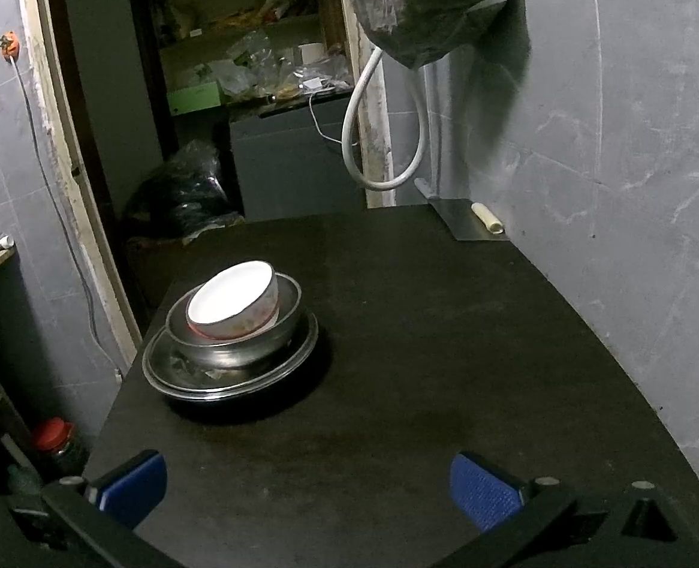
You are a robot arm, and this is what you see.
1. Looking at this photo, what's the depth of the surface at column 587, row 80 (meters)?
0.363m
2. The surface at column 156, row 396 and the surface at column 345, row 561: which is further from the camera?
the surface at column 156, row 396
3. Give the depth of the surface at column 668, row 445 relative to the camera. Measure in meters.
0.273m
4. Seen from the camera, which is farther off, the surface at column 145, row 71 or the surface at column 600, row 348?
the surface at column 145, row 71
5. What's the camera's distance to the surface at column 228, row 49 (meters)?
1.945m
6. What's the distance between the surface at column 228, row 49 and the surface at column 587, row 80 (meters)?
2.027m
